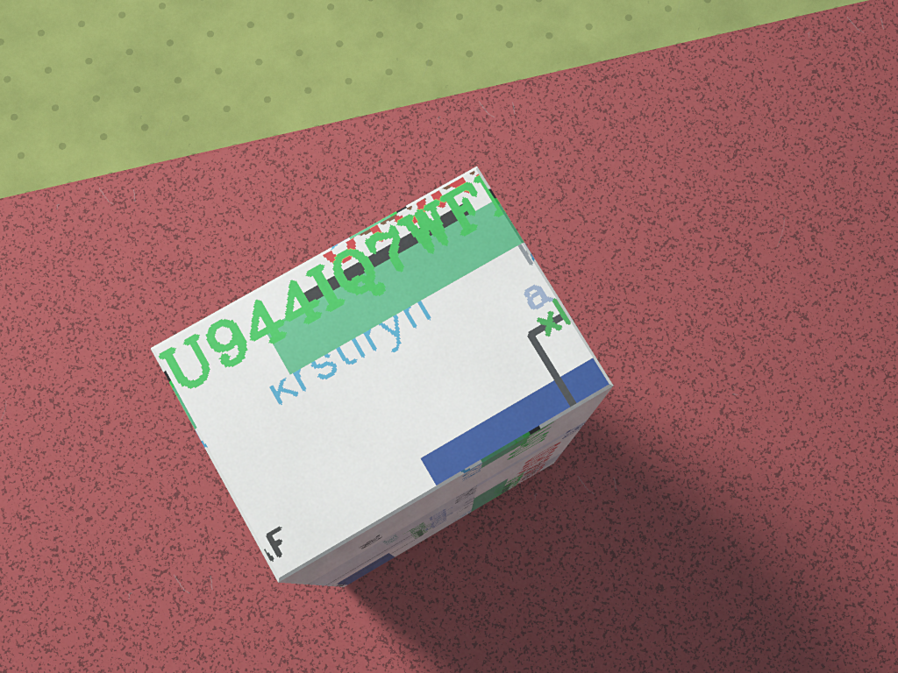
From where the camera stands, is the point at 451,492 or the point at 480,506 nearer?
the point at 451,492

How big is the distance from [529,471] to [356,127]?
0.164m

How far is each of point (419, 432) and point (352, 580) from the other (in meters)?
0.173

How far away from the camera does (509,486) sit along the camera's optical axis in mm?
451

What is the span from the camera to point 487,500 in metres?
0.457

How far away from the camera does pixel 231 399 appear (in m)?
0.295

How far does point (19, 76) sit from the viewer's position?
3.927 ft

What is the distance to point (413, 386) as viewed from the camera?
0.296 m

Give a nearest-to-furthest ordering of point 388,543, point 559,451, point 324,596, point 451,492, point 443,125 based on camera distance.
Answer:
point 451,492 < point 388,543 < point 559,451 < point 324,596 < point 443,125

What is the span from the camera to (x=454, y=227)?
30.4cm

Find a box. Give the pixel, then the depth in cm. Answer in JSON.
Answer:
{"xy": [386, 386], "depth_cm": 29.6}

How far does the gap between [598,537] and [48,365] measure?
0.224 metres

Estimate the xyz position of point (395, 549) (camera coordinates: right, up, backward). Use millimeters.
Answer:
(-19, -73, -422)

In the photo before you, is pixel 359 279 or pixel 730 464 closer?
pixel 359 279

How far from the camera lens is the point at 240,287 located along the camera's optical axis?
1.597 ft

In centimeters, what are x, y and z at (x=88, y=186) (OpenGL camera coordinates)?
(-14.6, 6.1, -49.6)

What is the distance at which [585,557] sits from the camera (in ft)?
1.525

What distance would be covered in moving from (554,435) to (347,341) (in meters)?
0.074
